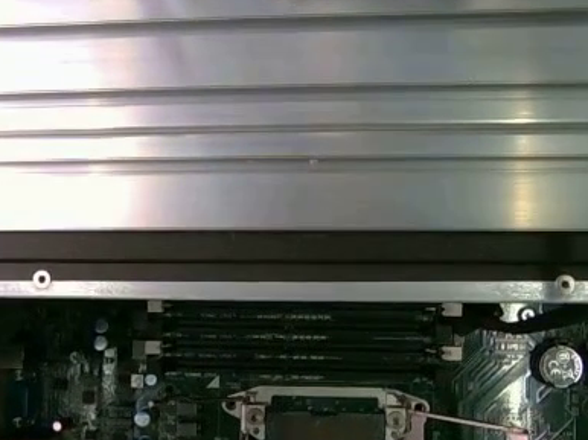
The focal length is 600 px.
Could you work out the distance between the green motherboard located at (78, 427) and point (6, 395), in cm? Leave out the unit. Answer: 3.9
Let me know the depth of the green motherboard located at (78, 427). Answer in cm. Leave out the unit. Answer: 29.8
What distance separates point (6, 395) from the camera, in cm? Leave out the unit. Answer: 28.8
How far from the camera would you say point (540, 188) is, in cm? Leave out the unit. Answer: 32.8
So how far away from us is point (357, 43) in this picture, in cm? Leave out the unit. Answer: 34.1
Point (188, 328) from point (357, 43), distance, in cm? Leave out the unit. Answer: 18.0
please estimate depth for point (188, 328)
Answer in cm. Leave out the unit. Answer: 29.6
please estimate depth for point (489, 130)
Answer in cm. Leave out the unit. Answer: 33.3
